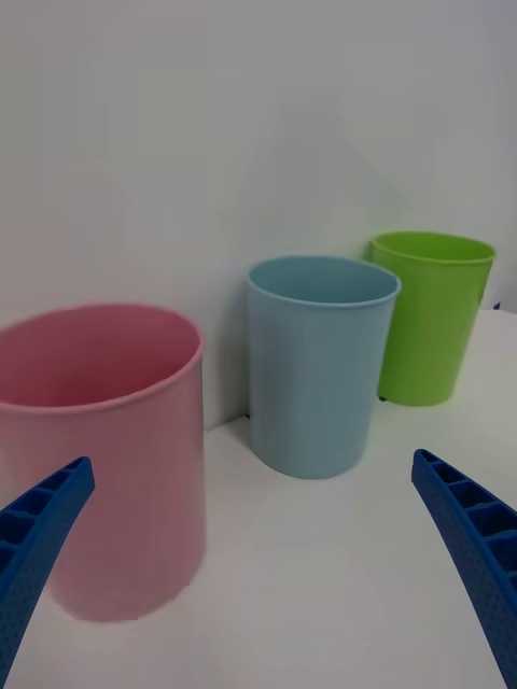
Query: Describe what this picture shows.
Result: Three open, empty-looking containers in pink, light blue and lime green stand in a row on a white surface against a white wall, with two blue gripper fingers at the edges of the view.
Query: Give the range difference of the light blue bin near x=317, y=366 relative to the pink bin near x=101, y=452.
Result: ~15.7 cm.
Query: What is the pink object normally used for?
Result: Holding things or collecting trash
Query: distance between the point at x=124, y=170 and the pink bin near x=101, y=452?
Result: ~26.1 cm.
